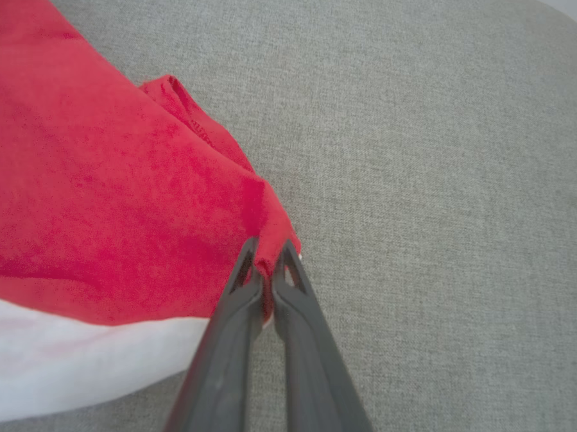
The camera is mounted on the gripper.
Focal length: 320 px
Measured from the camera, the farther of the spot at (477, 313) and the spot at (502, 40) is the spot at (502, 40).
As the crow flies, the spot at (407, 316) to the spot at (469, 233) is five centimetres.
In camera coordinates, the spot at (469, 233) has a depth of fifteen centimetres.
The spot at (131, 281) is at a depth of twelve centimetres.
